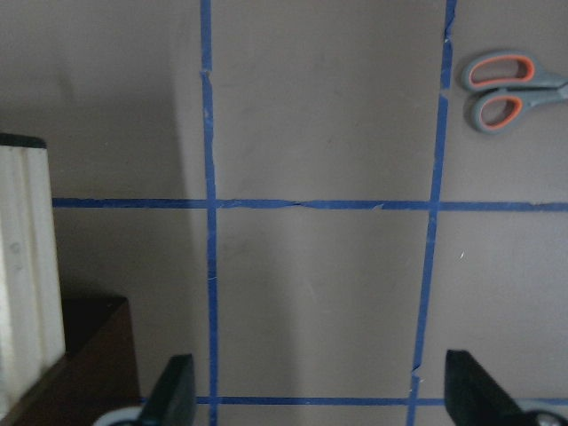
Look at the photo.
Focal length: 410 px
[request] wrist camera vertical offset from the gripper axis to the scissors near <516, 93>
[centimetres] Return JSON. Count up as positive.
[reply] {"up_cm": 14.7}
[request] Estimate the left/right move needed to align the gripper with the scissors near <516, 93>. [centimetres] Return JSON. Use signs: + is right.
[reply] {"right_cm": 21.5}
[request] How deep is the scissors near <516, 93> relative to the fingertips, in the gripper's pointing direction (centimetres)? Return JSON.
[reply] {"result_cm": 26.5}
